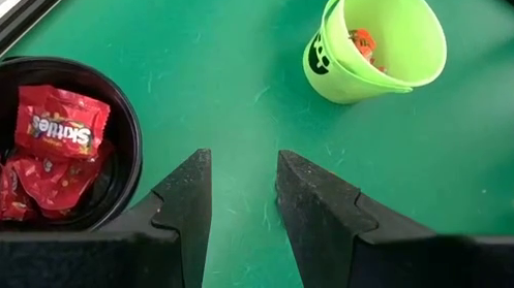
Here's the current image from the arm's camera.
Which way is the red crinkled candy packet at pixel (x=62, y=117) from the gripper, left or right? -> left
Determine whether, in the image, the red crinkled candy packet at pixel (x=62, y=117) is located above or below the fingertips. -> above
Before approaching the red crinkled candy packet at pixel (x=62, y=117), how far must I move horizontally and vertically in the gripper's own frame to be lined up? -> 14.9 cm left and 5.7 cm down
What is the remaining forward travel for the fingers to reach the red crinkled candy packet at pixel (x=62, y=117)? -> 18.2 cm
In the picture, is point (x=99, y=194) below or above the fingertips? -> below
